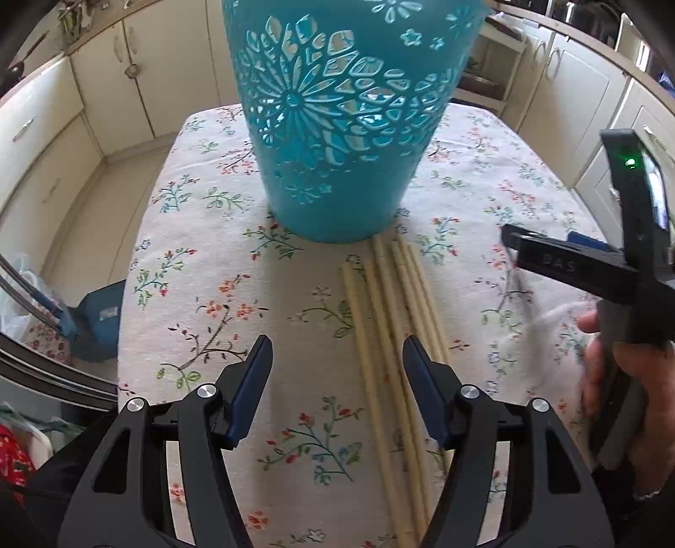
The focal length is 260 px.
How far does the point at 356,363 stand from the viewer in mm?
133

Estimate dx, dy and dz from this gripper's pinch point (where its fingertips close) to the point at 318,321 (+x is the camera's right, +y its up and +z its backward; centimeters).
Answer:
(-1.0, 0.9, -1.4)

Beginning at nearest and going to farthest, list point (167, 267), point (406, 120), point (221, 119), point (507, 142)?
point (406, 120) < point (167, 267) < point (221, 119) < point (507, 142)

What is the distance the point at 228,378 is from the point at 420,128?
0.436ft

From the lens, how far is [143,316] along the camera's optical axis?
13.3 centimetres

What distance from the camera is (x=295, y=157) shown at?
0.114 metres

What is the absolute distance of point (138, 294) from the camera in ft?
0.458

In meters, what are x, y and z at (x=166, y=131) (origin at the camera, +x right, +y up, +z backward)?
(-0.782, 0.662, -0.870)

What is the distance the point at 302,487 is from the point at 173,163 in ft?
0.940

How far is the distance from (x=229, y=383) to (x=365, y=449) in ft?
0.251

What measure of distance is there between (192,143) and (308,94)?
0.218 meters

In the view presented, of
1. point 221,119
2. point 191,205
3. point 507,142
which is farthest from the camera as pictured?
point 507,142

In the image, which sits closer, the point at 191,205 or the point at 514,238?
the point at 514,238

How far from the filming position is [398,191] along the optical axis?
0.146 meters

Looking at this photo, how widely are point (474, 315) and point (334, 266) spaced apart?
3.83 inches

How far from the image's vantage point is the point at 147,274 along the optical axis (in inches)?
5.81

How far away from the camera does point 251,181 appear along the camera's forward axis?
0.654 ft

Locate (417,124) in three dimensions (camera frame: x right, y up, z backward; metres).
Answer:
(0.036, 0.068, -0.098)

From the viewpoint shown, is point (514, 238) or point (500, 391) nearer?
point (500, 391)

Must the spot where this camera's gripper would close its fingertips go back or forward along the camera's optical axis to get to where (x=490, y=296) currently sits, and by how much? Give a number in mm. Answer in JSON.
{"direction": "forward", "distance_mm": 28}

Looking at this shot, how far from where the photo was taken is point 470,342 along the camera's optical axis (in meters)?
0.141

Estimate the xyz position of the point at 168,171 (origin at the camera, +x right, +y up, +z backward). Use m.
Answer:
(-0.164, 0.101, -0.201)

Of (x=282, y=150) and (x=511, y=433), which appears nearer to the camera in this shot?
(x=511, y=433)

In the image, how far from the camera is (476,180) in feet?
0.738

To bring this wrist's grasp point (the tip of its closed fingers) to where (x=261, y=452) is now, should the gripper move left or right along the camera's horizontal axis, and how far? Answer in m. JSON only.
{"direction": "left", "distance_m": 0.037}

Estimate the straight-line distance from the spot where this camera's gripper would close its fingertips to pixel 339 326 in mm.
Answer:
15

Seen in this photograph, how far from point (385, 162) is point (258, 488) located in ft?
0.566
